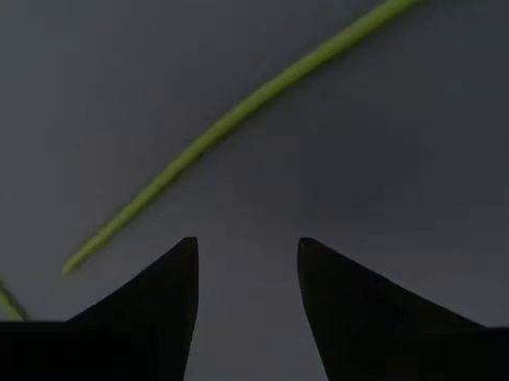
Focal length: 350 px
Question: how far from the thin green stem @ x=226, y=116 are the gripper tips right now
Answer: Around 44 millimetres to the thin green stem @ x=226, y=116.

